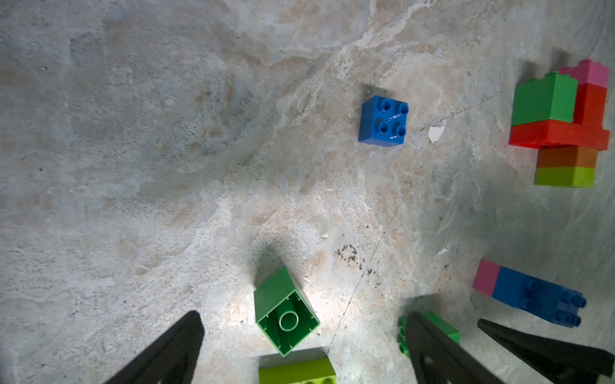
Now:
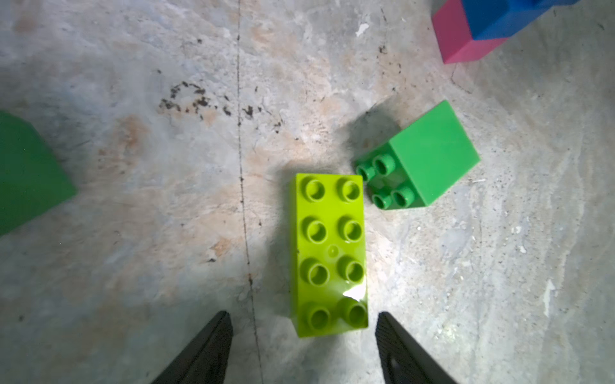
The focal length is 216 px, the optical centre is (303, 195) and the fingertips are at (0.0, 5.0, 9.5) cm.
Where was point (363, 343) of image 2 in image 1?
out of view
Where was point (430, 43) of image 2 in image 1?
[472, 273]
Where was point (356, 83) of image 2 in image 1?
[424, 279]
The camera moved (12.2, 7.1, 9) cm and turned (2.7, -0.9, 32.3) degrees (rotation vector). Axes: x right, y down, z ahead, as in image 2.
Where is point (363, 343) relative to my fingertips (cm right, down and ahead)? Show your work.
Same point in image 1: out of view, so can't triangulate
Depth by eye ≈ 11.2 cm
Right of the camera ≈ 3.1 cm
Down from the camera ≈ 7.2 cm
From the fingertips = (right, down, depth) − fingertips = (3.1, 7.2, 11.2) − (0.0, 5.0, 9.5) = (3.1, 2.2, 1.7) cm
Between the fingers? no
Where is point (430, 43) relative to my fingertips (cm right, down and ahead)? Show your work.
Same point in image 1: (472, 273)
Lens distortion: small, but non-square pixels can throw off triangulation
Depth by eye ≈ 14.1 cm
Right of the camera ≈ 8.3 cm
Down from the camera ≈ -9.3 cm
From the fingertips = (right, down, depth) − fingertips = (8.3, -9.3, 14.1) − (0.0, 5.0, 9.5) = (8.3, -14.3, 4.6) cm
Between the fingers? no
